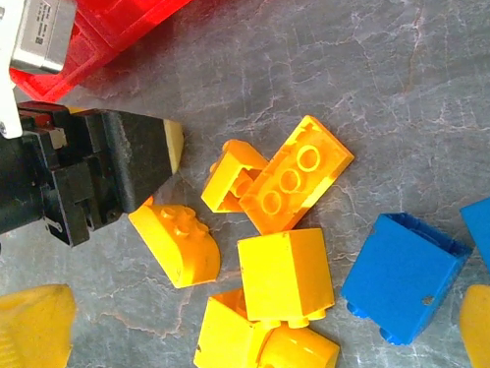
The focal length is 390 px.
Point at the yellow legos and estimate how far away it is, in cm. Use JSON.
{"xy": [285, 273], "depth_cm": 17.5}
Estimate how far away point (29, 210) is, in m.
0.196
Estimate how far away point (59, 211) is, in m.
0.192
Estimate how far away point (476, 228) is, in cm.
13.0
